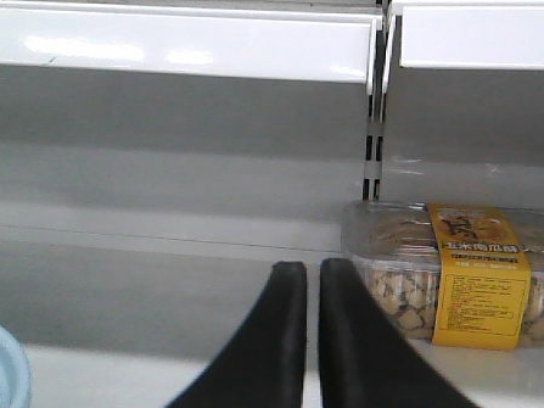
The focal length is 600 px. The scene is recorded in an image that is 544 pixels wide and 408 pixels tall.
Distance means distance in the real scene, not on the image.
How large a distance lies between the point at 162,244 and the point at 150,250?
0.018 metres

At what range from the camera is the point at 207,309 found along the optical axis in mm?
619

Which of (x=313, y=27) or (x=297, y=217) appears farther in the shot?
(x=297, y=217)

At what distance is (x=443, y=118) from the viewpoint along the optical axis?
622mm

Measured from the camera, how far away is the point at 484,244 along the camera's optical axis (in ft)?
1.749

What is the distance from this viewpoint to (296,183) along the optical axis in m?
0.679

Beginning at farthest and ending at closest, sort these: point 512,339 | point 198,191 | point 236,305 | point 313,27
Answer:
point 198,191 → point 236,305 → point 512,339 → point 313,27

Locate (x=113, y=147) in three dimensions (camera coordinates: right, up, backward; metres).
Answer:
(-0.182, 0.065, -0.708)

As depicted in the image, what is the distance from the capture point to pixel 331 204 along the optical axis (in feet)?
2.229

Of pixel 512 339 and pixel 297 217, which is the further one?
pixel 297 217

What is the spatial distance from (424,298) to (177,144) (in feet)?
1.071

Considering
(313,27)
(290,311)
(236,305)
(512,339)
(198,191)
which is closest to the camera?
(290,311)

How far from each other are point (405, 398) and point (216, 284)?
23.75 inches

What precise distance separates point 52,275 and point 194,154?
20.2 centimetres

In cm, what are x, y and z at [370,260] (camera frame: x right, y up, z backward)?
(8.5, -4.9, -52.4)

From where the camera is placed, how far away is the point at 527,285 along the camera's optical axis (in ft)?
1.640

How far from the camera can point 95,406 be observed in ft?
1.602

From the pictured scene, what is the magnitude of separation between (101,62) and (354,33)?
125 millimetres

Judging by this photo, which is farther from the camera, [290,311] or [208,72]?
[208,72]

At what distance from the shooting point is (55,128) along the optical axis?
0.714 m

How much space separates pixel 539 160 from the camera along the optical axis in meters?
0.618

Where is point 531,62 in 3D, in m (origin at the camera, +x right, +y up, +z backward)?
(0.113, 0.061, -0.253)

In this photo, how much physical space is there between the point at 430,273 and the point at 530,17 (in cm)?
30.1
